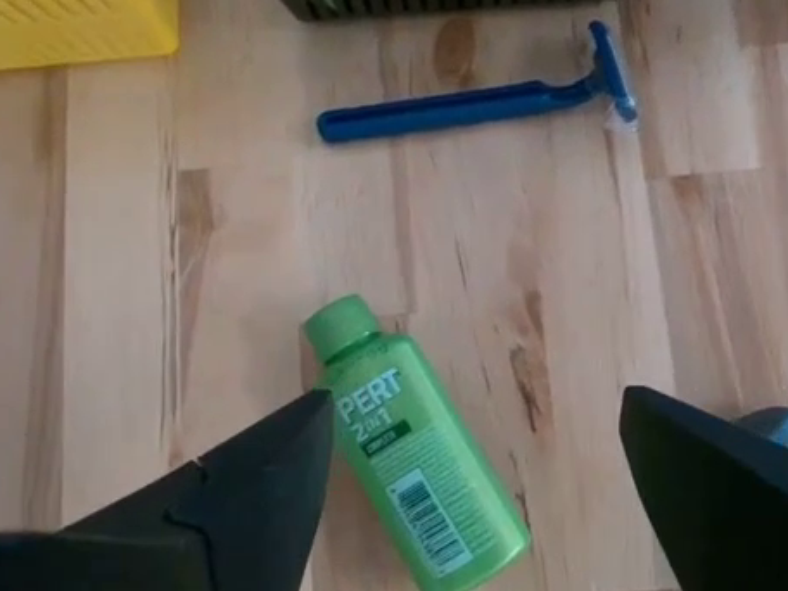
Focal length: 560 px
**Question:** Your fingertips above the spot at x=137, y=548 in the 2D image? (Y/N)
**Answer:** Y.

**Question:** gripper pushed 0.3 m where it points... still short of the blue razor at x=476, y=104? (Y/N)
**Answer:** N

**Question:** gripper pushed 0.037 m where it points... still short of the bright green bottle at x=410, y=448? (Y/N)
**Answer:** Y

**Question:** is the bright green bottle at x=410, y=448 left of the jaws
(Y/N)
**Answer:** Y

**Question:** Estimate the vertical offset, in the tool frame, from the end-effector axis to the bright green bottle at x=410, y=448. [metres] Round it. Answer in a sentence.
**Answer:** The gripper's vertical error to the bright green bottle at x=410, y=448, expressed in its own frame, is 0.04 m down.

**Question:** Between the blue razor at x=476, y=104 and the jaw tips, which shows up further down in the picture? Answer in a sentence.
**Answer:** In the picture, the jaw tips appear further down.

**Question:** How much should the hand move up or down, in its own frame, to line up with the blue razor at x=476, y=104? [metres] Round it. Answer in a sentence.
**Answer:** In the gripper's frame, the vertical correction needed to align with the blue razor at x=476, y=104 is 0.05 m up.

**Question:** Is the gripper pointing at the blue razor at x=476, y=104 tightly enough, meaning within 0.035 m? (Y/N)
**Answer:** N

